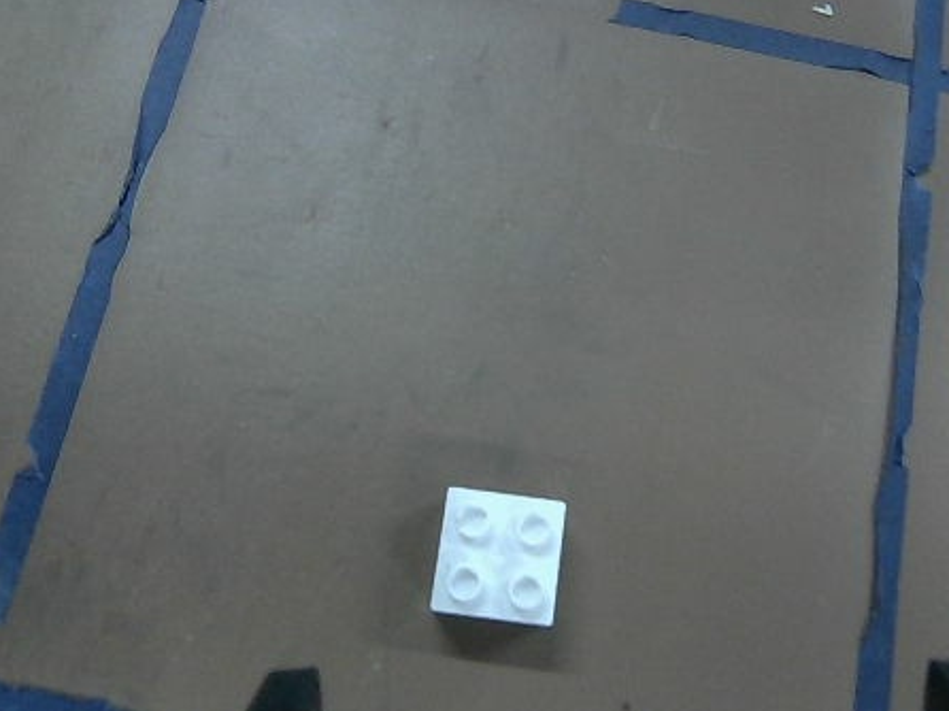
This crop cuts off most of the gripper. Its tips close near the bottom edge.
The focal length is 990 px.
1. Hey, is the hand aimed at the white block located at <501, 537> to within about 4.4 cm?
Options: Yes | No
Yes
